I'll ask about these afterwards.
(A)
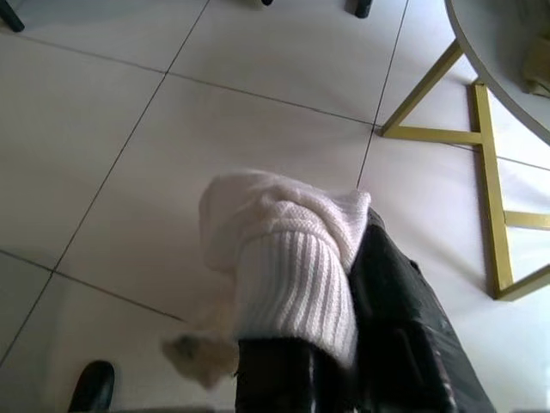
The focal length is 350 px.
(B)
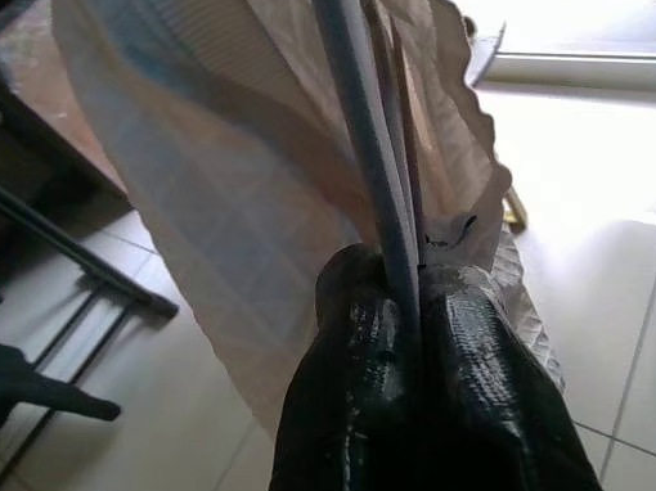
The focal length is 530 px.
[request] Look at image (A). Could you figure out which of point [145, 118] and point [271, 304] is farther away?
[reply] point [145, 118]
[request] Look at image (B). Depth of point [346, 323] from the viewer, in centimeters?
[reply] 6.6
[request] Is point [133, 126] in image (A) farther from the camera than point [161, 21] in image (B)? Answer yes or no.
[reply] Yes.
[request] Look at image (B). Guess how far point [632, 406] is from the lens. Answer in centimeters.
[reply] 76.6
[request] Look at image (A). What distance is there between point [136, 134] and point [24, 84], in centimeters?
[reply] 34.7
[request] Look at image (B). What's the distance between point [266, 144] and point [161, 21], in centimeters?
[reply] 3.7
